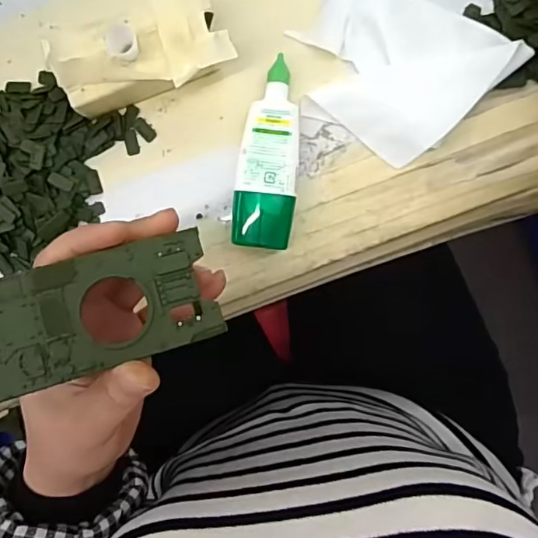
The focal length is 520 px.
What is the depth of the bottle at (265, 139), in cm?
27.8
